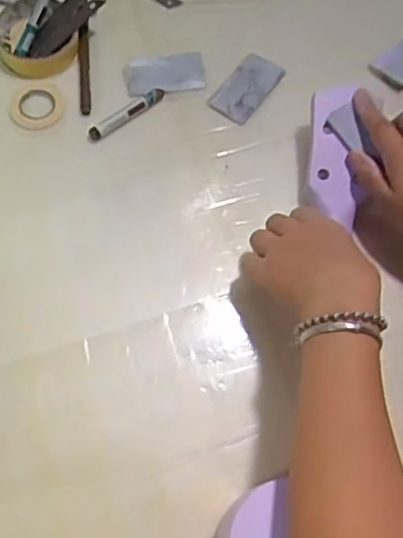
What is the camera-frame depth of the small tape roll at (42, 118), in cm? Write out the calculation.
Edges: (10, 106), (64, 106)
Physical size across the line of sight: about 5.2 cm
Apparent size = 64 - 10 = 54 px
Focal length: about 620 px
Depth = focal length * physical size / apparent size = 620 * 5.2 / 54 = 59.7 cm
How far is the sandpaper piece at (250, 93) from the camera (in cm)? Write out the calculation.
Edges: (270, 60), (223, 116)
Physical size across the line of sight: about 6.9 cm
Apparent size = sqrt((270 - 223)^2 + (116 - 60)^2) = 73 px
Depth = focal length * physical size / apparent size = 620 * 6.9 / 73 = 58.6 cm
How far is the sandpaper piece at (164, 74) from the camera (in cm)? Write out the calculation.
Edges: (123, 79), (205, 69)
Physical size across the line of sight: about 7.8 cm
Apparent size = sqrt((205 - 123)^2 + (79 - 69)^2) = 83 px
Depth = focal length * physical size / apparent size = 620 * 7.8 / 83 = 58.3 cm
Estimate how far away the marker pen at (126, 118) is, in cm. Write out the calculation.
Edges: (88, 138), (163, 90)
Physical size across the line of sight: about 8.4 cm
Apparent size = sqrt((163 - 88)^2 + (138 - 90)^2) = 89 px
Depth = focal length * physical size / apparent size = 620 * 8.4 / 89 = 58.5 cm
